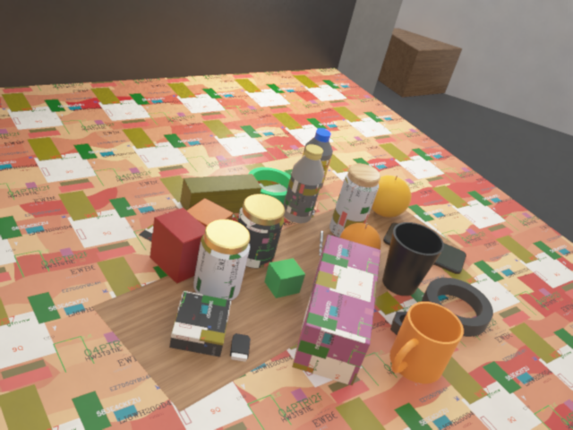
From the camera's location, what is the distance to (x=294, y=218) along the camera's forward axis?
112.0 cm

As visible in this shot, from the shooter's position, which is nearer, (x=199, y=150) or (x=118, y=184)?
(x=118, y=184)

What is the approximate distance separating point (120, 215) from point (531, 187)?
2.739m

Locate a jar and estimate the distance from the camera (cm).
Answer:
(222, 260), 86.2 cm

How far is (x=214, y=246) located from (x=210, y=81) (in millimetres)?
779

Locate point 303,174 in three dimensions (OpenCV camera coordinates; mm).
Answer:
(29, -70, 1071)

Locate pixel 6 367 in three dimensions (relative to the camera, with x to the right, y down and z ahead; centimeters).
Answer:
(-33.8, 18.4, 75.2)

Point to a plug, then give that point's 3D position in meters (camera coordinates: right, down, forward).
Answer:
(240,347), at (-0.062, 0.179, 0.842)

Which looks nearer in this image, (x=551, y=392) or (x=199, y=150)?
(x=551, y=392)

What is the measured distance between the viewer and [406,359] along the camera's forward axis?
86.6 centimetres

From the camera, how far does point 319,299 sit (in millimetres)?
845

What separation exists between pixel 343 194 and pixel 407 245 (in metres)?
0.139

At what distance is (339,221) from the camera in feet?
3.584

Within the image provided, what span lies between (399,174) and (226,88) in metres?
0.481

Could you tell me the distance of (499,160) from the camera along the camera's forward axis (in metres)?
3.459

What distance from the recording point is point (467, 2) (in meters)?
3.797

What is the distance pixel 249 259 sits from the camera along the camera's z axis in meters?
0.981

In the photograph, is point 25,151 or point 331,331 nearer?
point 331,331

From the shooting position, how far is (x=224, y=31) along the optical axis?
1508 mm
